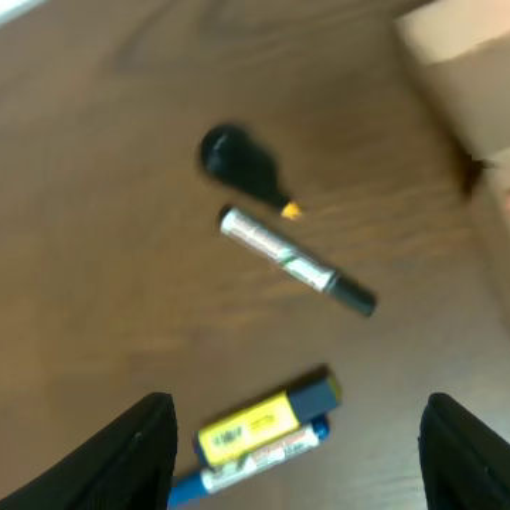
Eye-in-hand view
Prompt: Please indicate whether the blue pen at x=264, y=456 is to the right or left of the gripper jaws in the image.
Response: left

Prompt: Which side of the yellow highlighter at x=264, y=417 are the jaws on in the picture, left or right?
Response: right

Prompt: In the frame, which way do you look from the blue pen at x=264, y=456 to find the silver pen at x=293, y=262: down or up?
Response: up

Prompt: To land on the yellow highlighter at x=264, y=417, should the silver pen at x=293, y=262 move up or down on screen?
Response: down

